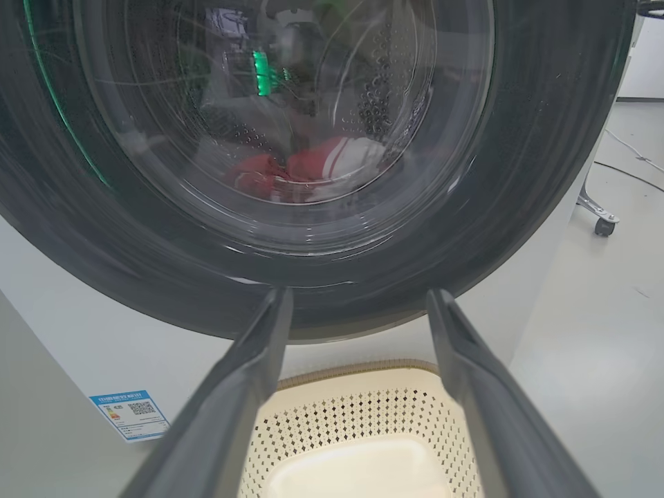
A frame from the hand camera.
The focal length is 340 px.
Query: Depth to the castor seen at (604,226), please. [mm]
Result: The depth of the castor seen at (604,226) is 880 mm.
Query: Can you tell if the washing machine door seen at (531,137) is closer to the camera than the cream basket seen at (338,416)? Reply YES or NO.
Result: YES
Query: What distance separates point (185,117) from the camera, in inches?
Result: In camera coordinates, point (185,117) has a depth of 12 in.
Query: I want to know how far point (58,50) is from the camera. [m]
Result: From the viewpoint of this photo, point (58,50) is 0.22 m away.
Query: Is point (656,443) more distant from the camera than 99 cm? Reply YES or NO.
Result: NO
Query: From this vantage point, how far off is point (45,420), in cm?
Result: The depth of point (45,420) is 53 cm.
